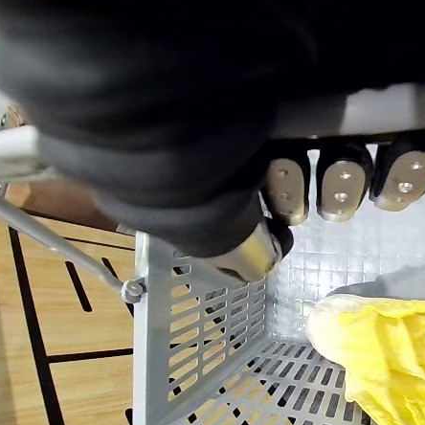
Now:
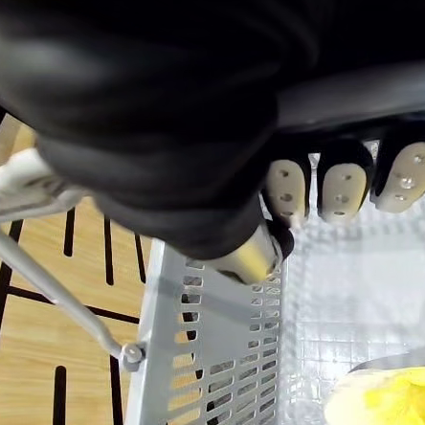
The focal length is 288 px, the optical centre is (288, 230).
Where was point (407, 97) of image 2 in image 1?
moved
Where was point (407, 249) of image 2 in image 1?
hidden
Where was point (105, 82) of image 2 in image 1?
on the gripper
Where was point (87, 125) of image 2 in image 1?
on the gripper
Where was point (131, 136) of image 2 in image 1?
on the gripper
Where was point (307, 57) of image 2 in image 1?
on the gripper
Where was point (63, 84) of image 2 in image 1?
on the gripper
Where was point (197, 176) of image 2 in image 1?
on the gripper
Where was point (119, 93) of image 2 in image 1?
on the gripper
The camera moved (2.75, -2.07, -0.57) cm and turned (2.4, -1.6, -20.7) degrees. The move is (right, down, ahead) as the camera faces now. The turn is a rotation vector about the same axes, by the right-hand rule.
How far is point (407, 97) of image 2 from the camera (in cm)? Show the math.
Same point in image 1: it moved, so can't triangulate
Depth by eye: about 6.6 cm
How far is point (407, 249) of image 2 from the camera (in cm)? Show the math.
Same point in image 1: hidden, so can't triangulate
Depth by eye: about 33.2 cm
